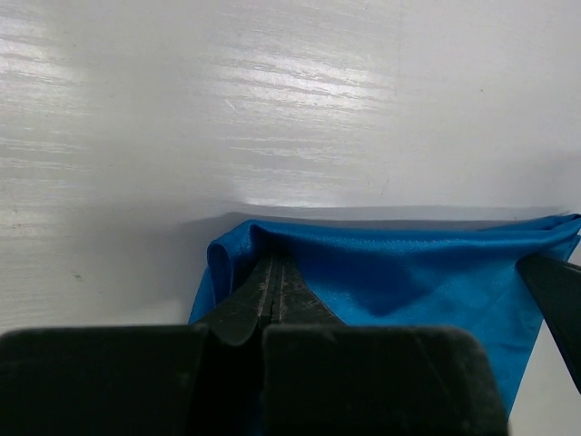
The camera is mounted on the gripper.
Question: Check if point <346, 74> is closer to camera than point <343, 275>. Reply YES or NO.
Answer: YES.

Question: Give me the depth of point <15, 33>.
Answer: It's 9.4 cm away.

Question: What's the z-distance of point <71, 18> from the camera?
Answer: That's 9.6 cm.

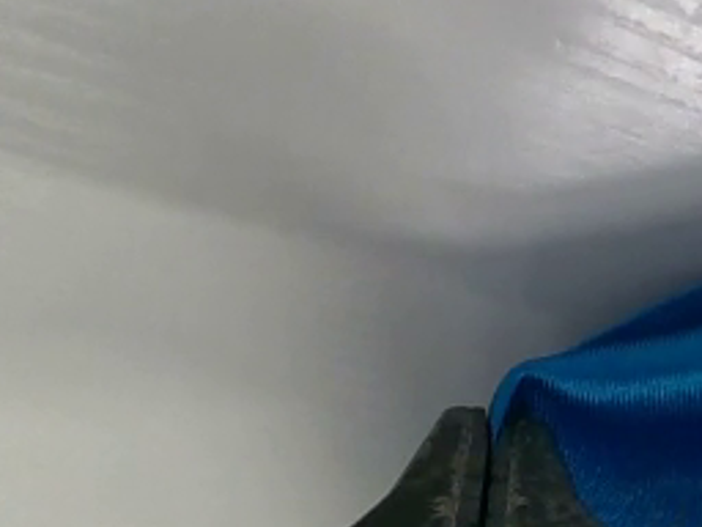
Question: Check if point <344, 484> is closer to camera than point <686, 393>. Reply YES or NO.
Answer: NO.

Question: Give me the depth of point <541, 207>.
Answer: It's 15.7 cm away.

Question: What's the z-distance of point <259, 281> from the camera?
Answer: That's 16.7 cm.

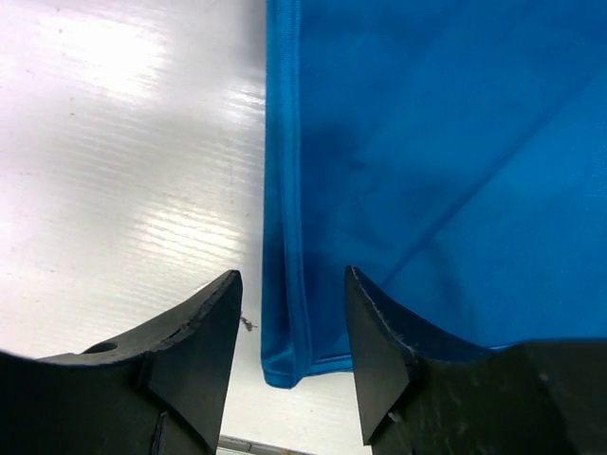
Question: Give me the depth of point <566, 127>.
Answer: It's 17.4 cm away.

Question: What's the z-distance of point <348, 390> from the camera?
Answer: That's 20.2 cm.

